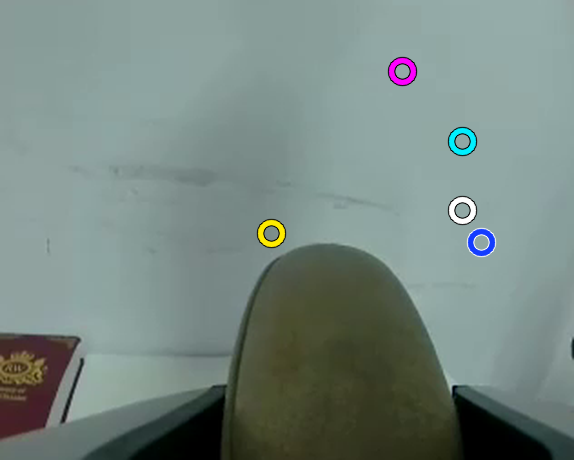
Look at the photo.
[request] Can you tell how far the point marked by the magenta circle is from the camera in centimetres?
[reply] 40.7 centimetres
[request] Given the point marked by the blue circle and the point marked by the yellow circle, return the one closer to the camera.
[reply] the point marked by the yellow circle
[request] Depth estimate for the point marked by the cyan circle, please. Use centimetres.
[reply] 46.3 centimetres
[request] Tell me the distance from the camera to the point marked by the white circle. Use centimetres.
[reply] 49.4 centimetres
